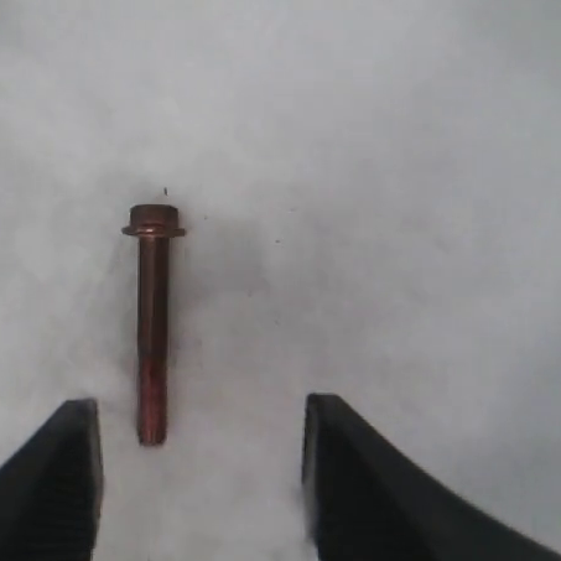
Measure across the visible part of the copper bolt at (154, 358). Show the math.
Real size ~ 7.0 cm
Edge pixels: (154, 204), (154, 445)
Apparent size = 445 - 204 = 241 px
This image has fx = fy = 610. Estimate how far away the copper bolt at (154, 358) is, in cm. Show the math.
Distance = focal length * real size / apparent size = 610 * 7.0 / 241 = 17.7 cm
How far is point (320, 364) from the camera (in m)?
0.19
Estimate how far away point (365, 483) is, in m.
0.08
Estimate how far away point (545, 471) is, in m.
0.20
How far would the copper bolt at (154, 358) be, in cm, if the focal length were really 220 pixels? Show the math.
Distance = focal length * real size / apparent size = 220 * 7.0 / 241 = 6.4 cm
